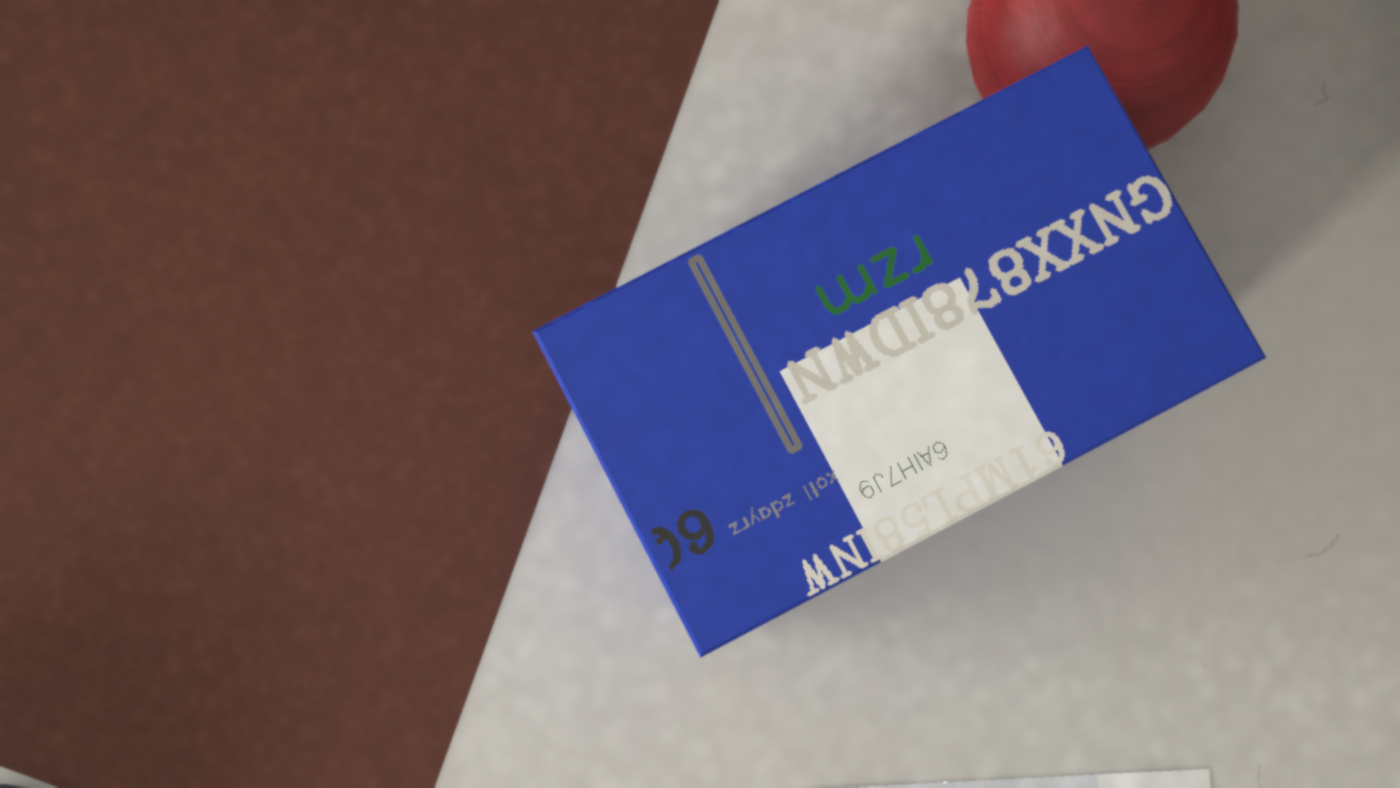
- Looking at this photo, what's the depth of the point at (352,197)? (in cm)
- 35.1 cm
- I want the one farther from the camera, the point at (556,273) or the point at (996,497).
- the point at (556,273)
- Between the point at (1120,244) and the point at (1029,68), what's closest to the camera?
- the point at (1120,244)
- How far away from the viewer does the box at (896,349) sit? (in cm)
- 25.9 cm
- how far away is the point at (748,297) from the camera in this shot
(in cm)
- 26.0 cm
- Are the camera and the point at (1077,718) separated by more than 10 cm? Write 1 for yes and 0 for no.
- 1
